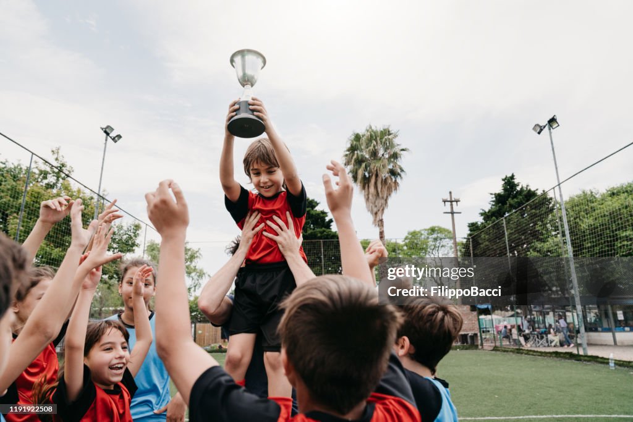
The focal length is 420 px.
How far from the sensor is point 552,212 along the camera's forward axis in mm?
21297

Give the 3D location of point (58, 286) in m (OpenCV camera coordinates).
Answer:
(-1.06, 0.31, 1.72)

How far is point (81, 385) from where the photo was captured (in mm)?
1923

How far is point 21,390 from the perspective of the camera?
2137 mm

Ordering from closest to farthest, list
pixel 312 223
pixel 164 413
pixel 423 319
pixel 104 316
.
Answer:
pixel 423 319
pixel 164 413
pixel 104 316
pixel 312 223

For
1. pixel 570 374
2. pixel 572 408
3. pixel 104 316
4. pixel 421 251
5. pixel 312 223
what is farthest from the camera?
pixel 421 251

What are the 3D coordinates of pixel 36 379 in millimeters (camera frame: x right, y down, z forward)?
(-1471, 884, 2193)

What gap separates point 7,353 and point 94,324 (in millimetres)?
1238

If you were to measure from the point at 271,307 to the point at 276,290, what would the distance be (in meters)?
0.09

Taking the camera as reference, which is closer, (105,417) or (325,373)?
(325,373)

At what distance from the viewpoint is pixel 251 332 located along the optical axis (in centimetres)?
230

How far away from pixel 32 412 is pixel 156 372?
3.74ft

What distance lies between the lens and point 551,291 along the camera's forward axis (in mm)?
25547

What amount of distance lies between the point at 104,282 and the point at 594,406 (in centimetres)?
2223

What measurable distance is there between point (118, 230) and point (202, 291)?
69.2 ft

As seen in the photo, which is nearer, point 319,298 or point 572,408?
point 319,298

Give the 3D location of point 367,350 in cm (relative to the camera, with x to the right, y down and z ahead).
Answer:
(13, 36, 109)

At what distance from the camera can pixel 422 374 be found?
184 cm

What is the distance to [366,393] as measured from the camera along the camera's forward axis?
1104mm

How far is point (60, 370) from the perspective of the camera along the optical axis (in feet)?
6.62

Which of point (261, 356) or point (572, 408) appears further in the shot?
point (572, 408)

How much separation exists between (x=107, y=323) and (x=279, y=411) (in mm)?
1788

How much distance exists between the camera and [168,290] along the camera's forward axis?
1.12 m
